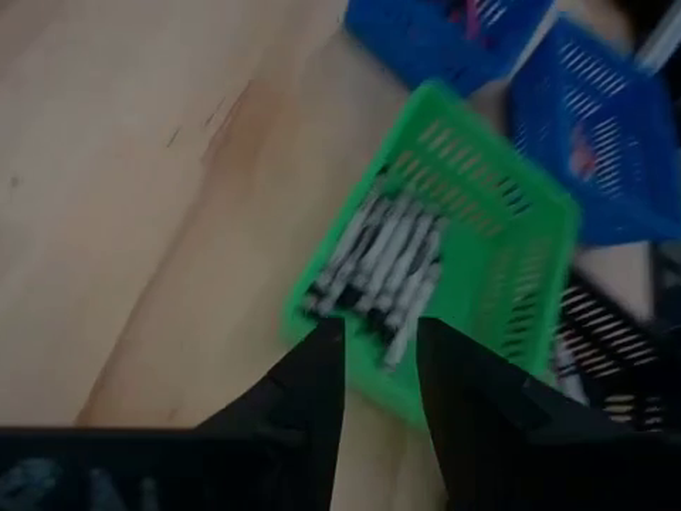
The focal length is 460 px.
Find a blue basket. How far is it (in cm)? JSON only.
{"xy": [589, 105], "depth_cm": 38.1}
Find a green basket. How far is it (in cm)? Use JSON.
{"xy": [511, 212], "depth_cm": 26.6}
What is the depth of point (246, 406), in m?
0.06
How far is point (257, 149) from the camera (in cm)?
24.2
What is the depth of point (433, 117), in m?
0.24
